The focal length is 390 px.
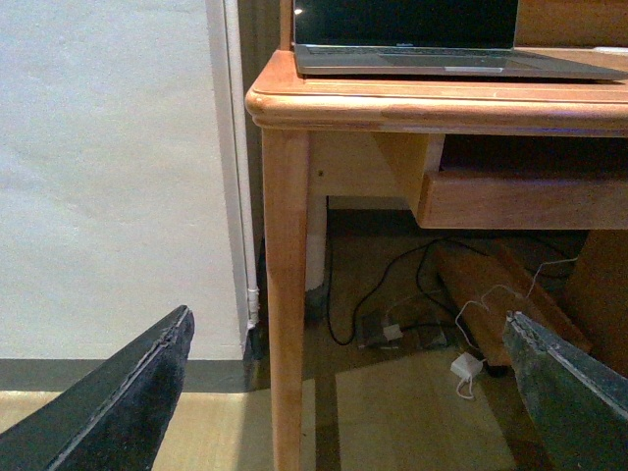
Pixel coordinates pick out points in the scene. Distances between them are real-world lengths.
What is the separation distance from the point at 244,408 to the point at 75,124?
67.5 centimetres

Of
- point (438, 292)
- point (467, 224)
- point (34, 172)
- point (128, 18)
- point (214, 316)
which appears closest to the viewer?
point (467, 224)

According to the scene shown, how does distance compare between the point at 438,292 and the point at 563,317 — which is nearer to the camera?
the point at 563,317

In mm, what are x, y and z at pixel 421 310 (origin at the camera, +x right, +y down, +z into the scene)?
(332, 214, 1206)

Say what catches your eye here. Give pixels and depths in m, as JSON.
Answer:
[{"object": "desk leg", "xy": [288, 294], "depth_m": 0.396}, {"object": "white charger", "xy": [464, 369], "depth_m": 0.981}, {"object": "open laptop", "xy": [431, 39], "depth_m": 0.527}, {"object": "drawer", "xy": [519, 196], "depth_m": 0.320}, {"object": "white wall", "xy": [108, 167], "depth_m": 0.624}]

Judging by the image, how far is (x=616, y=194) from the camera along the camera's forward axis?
12.66 inches

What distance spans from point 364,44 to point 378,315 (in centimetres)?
81.6

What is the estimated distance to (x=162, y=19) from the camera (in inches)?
20.42

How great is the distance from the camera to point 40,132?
1.940 ft

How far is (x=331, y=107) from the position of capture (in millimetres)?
281

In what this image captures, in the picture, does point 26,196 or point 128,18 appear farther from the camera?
point 26,196

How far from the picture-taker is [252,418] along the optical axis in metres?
0.877

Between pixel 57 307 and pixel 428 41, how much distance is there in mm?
820

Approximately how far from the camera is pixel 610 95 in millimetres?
308

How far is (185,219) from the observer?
68.1 centimetres

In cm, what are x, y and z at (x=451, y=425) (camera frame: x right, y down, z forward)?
(31.1, 41.4, 87.4)

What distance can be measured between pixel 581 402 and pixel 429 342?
1073mm

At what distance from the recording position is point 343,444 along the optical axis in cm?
83.1
